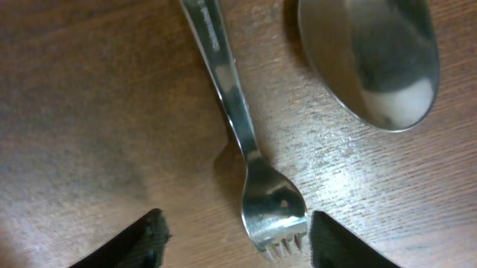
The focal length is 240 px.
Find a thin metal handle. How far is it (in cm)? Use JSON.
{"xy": [203, 11], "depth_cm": 7.9}
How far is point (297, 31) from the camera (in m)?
0.087
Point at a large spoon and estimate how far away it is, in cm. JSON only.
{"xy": [368, 37], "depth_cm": 7.4}
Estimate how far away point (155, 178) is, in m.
0.101
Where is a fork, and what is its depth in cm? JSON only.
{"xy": [273, 207], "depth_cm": 9.9}
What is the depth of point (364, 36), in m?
0.074
